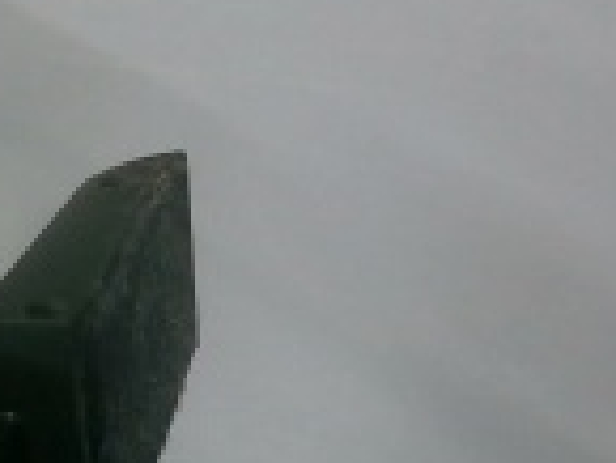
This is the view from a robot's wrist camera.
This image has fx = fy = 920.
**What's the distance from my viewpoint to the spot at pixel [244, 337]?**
Roughly 17.7 centimeters.

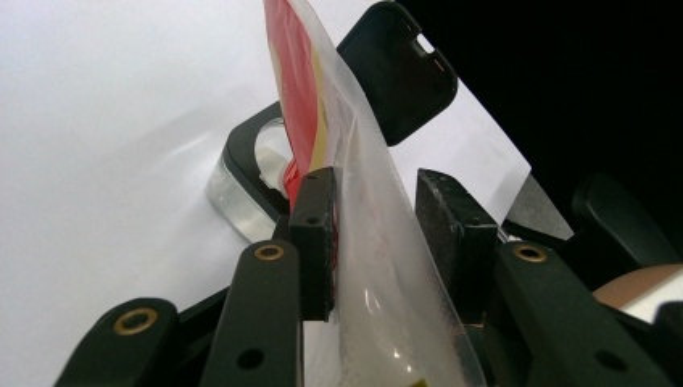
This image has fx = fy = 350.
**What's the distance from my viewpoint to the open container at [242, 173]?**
Roughly 20.0 centimeters.

